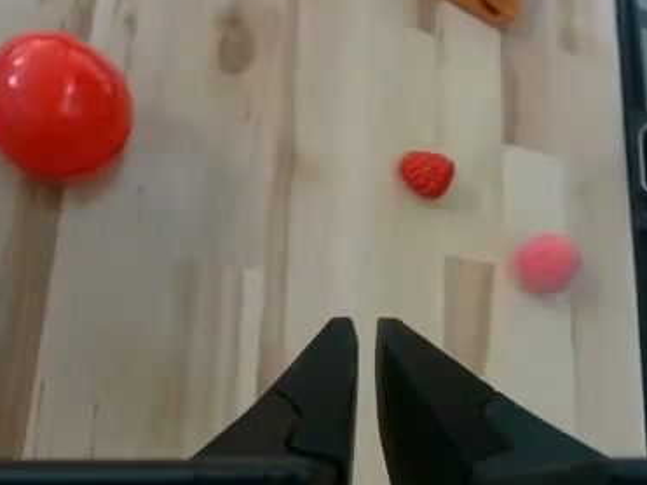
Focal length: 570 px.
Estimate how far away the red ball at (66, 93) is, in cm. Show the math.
Real size ≈ 5.1 cm
Endpoints: (5, 155), (102, 57)
Apparent size = √((102 − 5)² + (155 − 57)²) = 138 px
Depth = focal length × real size / apparent size = 570 × 5.1 / 138 = 21.1 cm
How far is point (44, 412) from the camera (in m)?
0.215
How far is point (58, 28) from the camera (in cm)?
24.4
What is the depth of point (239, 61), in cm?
27.1
